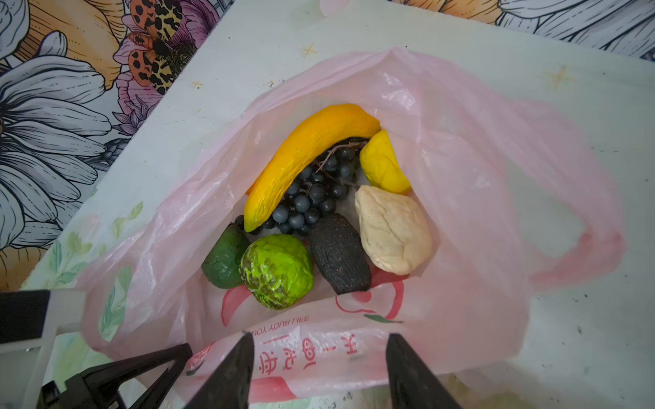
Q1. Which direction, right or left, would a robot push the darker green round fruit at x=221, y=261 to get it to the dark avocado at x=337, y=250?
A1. right

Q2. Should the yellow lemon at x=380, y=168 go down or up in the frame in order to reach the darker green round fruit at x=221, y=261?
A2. down

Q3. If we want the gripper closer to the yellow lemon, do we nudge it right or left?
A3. right

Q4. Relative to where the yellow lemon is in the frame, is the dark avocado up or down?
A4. down

